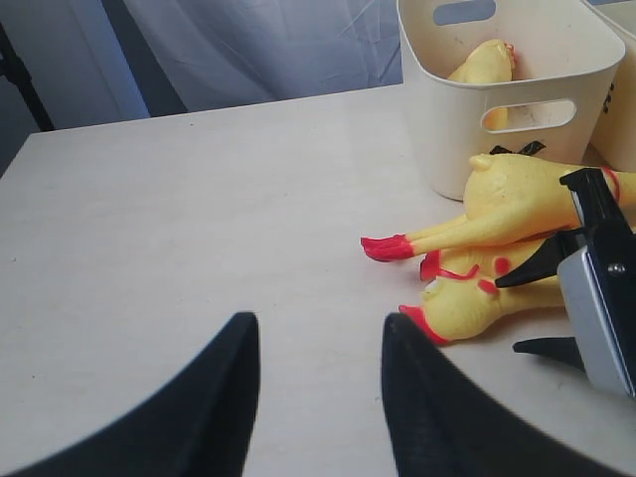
Prompt: How long would a straight line from point column 314, row 426 to point column 484, row 437 be? Answer in mm.
Response: Looks like 325 mm.

Prompt: Point column 59, row 219: less than 300 mm from camera? (Y/N)
Response: N

Prompt: Say how far point column 114, row 325 is from point column 518, row 32. Answer in mm.
Response: About 560 mm apart.

Prompt: Depth order question: does point column 518, row 32 come after point column 314, row 426 going away from the camera? (Y/N)
Response: Y

Prompt: Depth reading at point column 114, row 325? Answer in mm.
Response: Roughly 457 mm.

